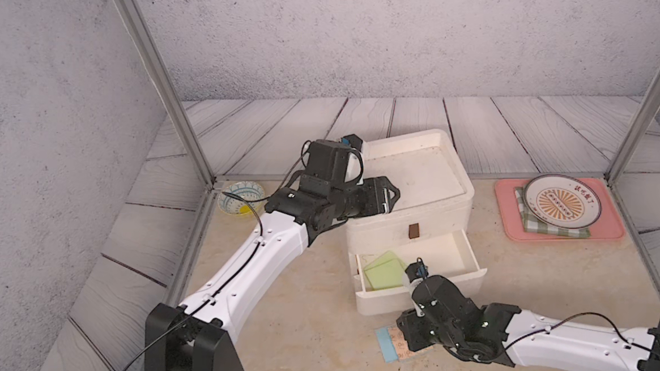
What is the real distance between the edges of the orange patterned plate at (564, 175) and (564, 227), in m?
0.166
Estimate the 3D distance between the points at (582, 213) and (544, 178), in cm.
14.5
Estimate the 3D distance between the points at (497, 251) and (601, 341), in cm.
57.7
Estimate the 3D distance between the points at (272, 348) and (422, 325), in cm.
36.4
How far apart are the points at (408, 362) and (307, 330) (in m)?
0.230
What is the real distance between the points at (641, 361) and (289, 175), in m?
0.507
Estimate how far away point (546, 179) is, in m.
1.208
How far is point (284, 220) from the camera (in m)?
0.575
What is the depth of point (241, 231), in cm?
112.1
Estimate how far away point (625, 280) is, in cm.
101.3
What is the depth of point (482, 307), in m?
0.677
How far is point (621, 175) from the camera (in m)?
1.245
